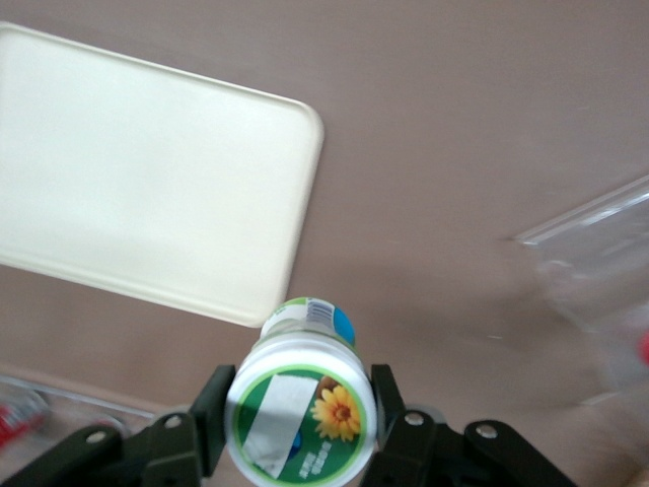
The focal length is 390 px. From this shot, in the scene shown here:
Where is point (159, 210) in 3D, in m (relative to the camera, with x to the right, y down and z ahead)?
(-0.200, -0.040, 0.459)

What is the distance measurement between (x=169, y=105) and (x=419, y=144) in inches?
11.14

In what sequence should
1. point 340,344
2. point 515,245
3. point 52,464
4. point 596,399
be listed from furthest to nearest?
point 596,399 > point 515,245 > point 340,344 > point 52,464

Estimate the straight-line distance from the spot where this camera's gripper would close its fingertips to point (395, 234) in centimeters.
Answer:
32.2

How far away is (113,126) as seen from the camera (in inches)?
17.38

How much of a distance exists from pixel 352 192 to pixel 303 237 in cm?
7.8

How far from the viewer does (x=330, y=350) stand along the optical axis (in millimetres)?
136

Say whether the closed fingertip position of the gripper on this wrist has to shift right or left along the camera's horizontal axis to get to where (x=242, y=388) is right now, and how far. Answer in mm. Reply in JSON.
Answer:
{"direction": "left", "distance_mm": 19}

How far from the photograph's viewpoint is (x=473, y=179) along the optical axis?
0.443m

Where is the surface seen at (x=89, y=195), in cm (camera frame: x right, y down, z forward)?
(-28.3, -5.8, 45.8)

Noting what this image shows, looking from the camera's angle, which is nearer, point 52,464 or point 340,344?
point 52,464

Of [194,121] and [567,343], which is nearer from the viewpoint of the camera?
[194,121]

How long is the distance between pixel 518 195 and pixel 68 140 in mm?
521

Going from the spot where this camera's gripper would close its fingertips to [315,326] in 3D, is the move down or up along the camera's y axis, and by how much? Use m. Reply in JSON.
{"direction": "up", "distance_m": 0.020}

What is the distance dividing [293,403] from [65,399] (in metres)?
0.533

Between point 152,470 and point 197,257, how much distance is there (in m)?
0.408

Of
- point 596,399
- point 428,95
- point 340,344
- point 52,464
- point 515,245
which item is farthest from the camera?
point 596,399

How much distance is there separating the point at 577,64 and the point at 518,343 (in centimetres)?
32.4

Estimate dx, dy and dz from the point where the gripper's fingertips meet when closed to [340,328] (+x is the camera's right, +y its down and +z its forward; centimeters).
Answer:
(1.5, -1.2, 3.6)

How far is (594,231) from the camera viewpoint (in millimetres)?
450

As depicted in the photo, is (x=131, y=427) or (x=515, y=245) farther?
(x=131, y=427)

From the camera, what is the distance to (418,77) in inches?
16.67

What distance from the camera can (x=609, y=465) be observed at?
0.509 meters

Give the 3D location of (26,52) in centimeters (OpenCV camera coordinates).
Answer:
(-33.4, -21.2, 42.9)

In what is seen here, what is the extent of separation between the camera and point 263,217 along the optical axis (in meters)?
0.457

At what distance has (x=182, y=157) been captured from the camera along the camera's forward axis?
446 millimetres

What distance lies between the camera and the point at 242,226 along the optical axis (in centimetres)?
46.0
